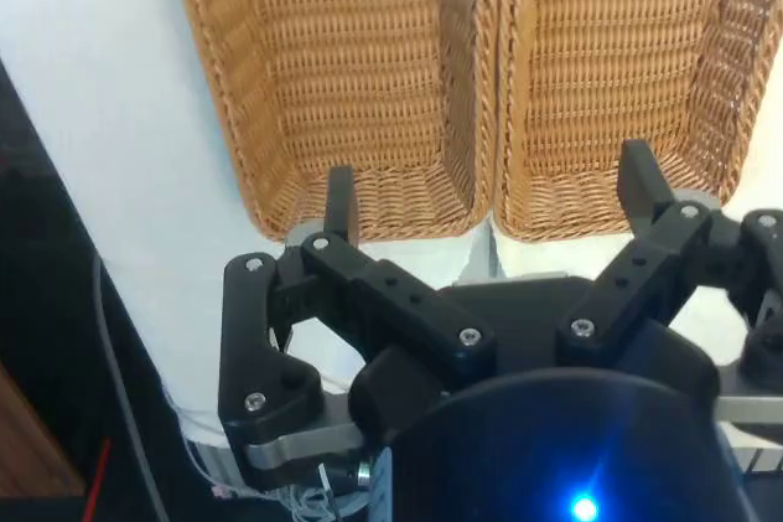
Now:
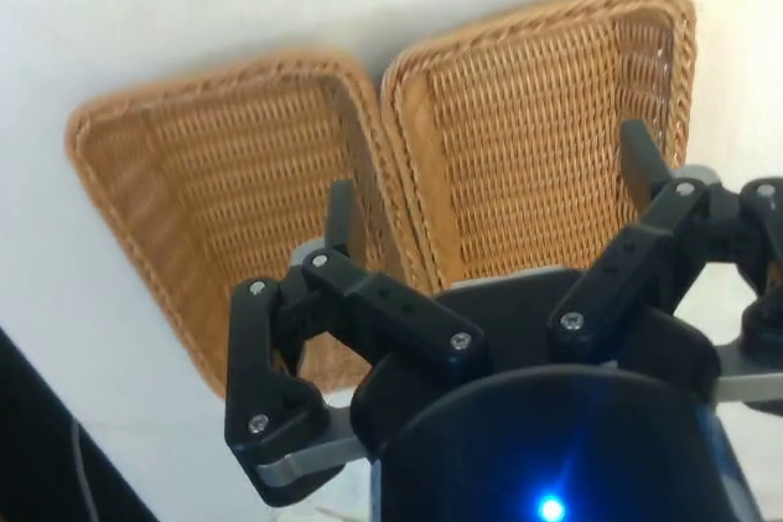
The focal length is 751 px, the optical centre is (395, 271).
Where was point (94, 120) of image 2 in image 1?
out of view
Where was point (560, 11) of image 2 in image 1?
out of view
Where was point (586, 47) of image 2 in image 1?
out of view
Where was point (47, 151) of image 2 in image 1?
out of view
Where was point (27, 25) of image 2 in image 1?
out of view
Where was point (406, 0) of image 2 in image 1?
out of view
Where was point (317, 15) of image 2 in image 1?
out of view
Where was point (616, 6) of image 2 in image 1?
out of view
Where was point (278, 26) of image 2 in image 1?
out of view
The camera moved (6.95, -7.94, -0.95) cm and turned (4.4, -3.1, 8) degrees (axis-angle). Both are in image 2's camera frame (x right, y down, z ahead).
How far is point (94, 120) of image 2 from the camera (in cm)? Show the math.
Match in image 1: out of view, so can't triangulate
Estimated depth ~ 46.6 cm
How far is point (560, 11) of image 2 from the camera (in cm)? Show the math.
Match in image 1: out of view, so can't triangulate
Estimated depth ~ 44.1 cm
